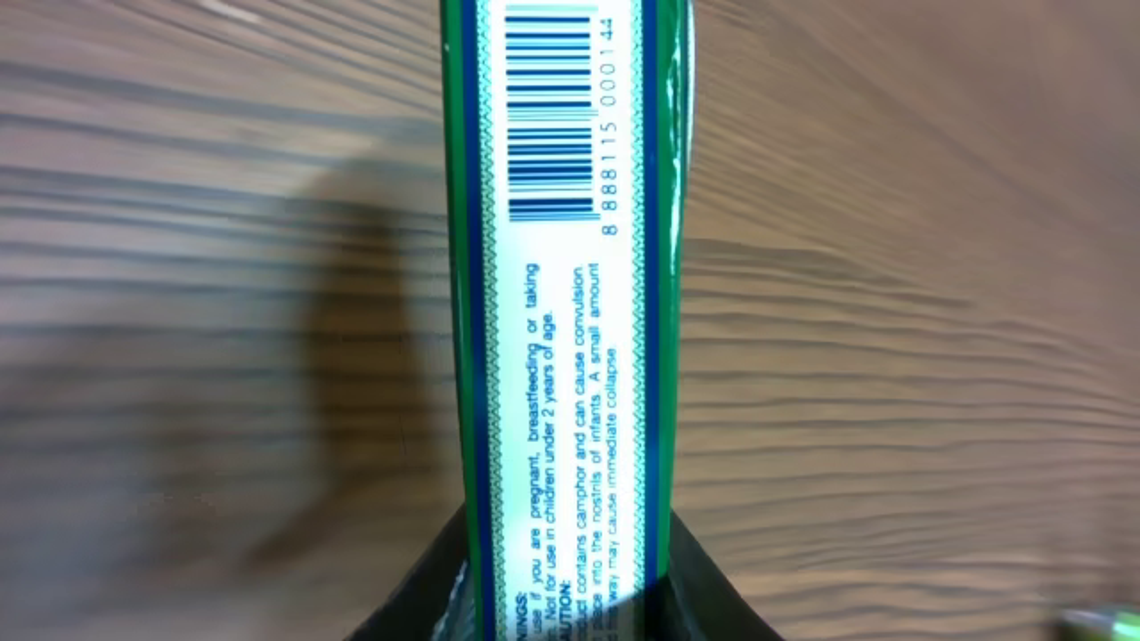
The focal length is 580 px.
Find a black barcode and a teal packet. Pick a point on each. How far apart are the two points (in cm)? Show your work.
Black barcode: pixel (553, 113), depth ~ 6.5 cm
Teal packet: pixel (567, 72), depth ~ 6.5 cm
Gap across the image ~ 0.5 cm
Depth gap = 6.5 - 6.5 = 0.0 cm
Distance = sqrt(gap across the image**2 + depth gap**2) = sqrt(0.5**2 + 0.0**2) = 0.5 cm
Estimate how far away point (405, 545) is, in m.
0.136
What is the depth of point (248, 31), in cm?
13.3
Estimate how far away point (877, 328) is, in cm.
24.4
